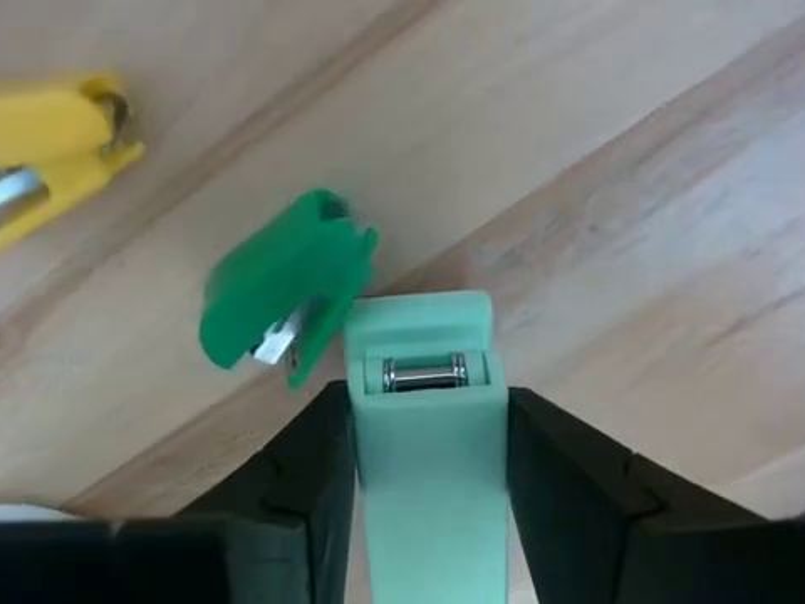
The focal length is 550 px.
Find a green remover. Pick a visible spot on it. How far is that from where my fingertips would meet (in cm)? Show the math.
Where the fingertips would meet: pixel (425, 402), depth ≈ 11.0 cm
Green remover: pixel (284, 302), depth ≈ 10.3 cm
Ahead = object depth − fingertip depth = 10.3 − 11.0 = -0.7 cm
Right of the fingertips ≈ -2.7 cm
Down from the fingertips ≈ -2.0 cm
Straight-line distance = √(ahead² + right² + down²) = √((-0.7)² + (-2.7)² + (-2.0)²) = 3.4 cm
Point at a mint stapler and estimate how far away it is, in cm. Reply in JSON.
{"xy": [420, 428], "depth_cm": 9.5}
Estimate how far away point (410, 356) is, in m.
0.10
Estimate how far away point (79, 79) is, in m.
0.09
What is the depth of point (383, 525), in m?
0.10
